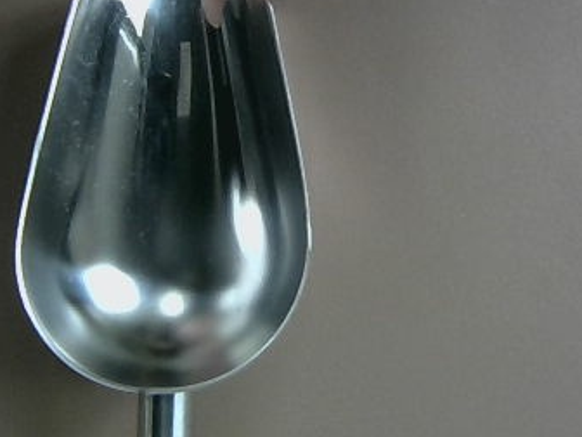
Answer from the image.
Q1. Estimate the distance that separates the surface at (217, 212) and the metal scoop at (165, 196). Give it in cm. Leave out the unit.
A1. 2.0

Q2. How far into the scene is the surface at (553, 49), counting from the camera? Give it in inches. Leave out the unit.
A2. 12.2

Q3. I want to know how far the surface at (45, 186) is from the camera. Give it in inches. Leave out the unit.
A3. 11.4

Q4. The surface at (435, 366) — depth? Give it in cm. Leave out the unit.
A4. 32.8

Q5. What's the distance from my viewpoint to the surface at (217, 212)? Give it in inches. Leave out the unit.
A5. 11.7

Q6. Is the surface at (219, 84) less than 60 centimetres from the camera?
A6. Yes.

